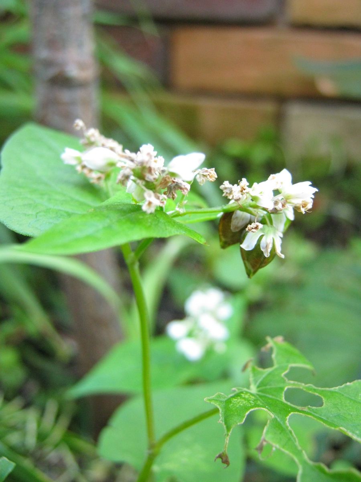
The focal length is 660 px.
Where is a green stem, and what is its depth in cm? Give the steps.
Position in the image: (142, 338)
Endpoints: (128, 244), (151, 450)
Apparent size = sqrt((151 - 128)^2 + (450 - 244)^2) = 207 px
Actual size ≈ 3.9 cm
Distance = focal length * actual size / apparent size = 660 * 3.9 / 207 = 12.4 cm
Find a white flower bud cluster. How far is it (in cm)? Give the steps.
Position in the image: (137, 168)
Endpoints: (65, 150), (214, 180)
Apparent size = sqrt((214 - 65)^2 + (180 - 150)^2) = 152 px
Actual size ≈ 2.5 cm
Distance = focal length * actual size / apparent size = 660 * 2.5 / 152 = 10.9 cm
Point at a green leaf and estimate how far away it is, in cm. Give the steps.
Position in the image: (106, 230)
Endpoints: (19, 248), (199, 234)
Apparent size = sqrt((199 - 19)^2 + (248 - 234)^2) = 181 px
Actual size ≈ 2.7 cm
Distance = focal length * actual size / apparent size = 660 * 2.7 / 181 = 9.8 cm
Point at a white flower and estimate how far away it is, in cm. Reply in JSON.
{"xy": [292, 193], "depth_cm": 11.1}
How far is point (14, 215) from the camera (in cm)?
10.9
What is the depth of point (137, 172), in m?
0.11
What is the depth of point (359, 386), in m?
0.11
